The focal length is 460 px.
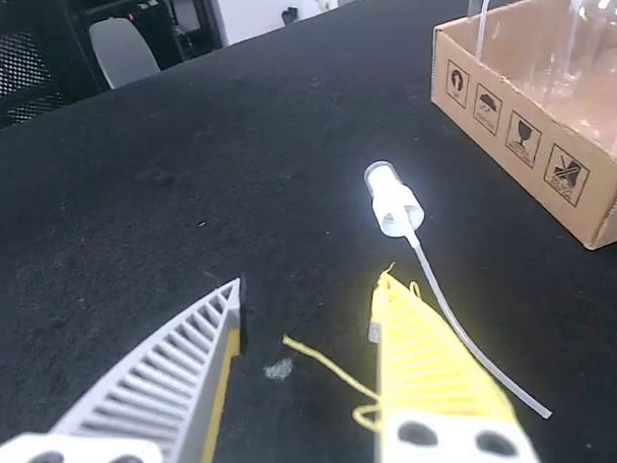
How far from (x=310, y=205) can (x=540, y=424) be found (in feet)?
0.476

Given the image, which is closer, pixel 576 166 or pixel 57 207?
pixel 576 166

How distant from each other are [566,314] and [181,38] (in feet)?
5.147

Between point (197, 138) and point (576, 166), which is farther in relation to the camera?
point (197, 138)

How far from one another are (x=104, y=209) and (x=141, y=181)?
3.0cm

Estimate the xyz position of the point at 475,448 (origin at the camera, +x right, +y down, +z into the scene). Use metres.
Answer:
(0.026, 0.034, 0.075)

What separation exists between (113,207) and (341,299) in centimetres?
15.2

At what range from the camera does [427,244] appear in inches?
9.02

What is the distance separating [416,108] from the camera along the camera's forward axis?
30.5 cm

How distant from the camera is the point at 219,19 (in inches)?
58.10

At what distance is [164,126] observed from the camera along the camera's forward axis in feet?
1.096

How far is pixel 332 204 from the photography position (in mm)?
253

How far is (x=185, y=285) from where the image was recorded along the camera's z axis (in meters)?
0.229

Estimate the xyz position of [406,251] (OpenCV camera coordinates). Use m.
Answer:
(0.048, 0.010, 0.227)

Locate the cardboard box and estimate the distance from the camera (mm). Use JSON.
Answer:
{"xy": [543, 182], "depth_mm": 225}

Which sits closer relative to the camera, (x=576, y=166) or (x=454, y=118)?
(x=576, y=166)

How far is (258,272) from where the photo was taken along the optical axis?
0.753ft

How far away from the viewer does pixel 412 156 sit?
27.2 cm
